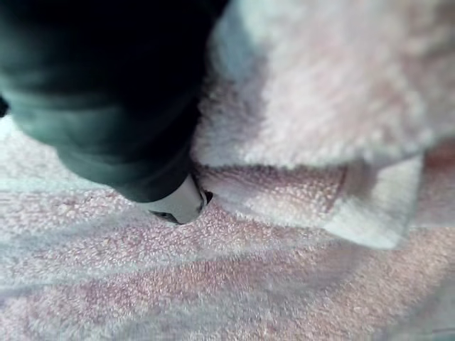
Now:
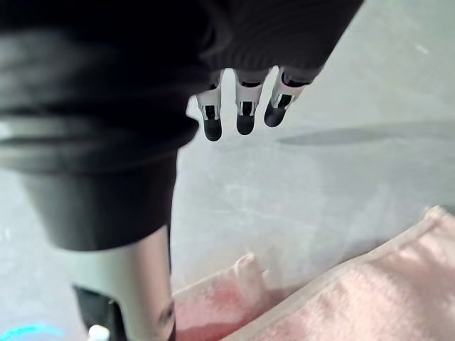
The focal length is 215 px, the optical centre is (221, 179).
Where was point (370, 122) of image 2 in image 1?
out of view
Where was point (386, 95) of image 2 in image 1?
out of view
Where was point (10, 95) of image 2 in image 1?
moved
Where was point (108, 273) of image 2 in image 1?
moved
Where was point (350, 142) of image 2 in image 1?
out of view
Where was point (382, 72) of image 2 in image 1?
out of view
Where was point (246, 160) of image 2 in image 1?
out of view
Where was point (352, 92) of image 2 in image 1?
out of view
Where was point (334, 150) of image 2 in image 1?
out of view
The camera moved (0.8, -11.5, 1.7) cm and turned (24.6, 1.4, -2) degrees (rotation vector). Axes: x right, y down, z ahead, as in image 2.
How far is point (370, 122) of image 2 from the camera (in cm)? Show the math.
Match in image 1: out of view, so can't triangulate
Estimated depth: about 29.8 cm
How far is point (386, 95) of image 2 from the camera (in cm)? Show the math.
Match in image 1: out of view, so can't triangulate
Estimated depth: about 30.9 cm
